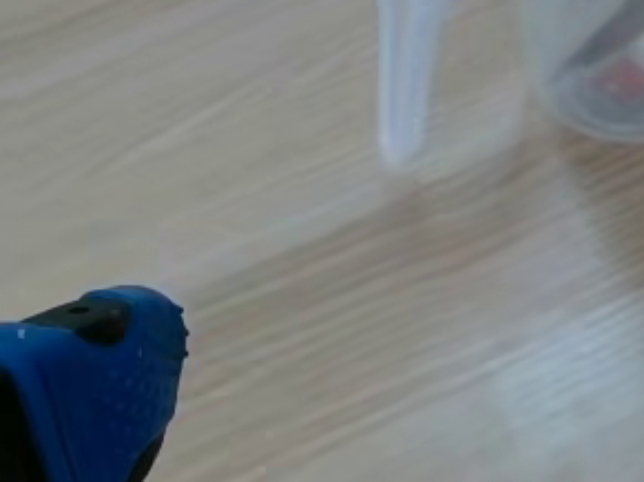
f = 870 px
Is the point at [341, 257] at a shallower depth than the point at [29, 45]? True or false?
true
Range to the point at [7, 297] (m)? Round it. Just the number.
0.34
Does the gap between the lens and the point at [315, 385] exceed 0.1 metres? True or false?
true
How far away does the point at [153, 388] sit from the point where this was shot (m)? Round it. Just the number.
0.11
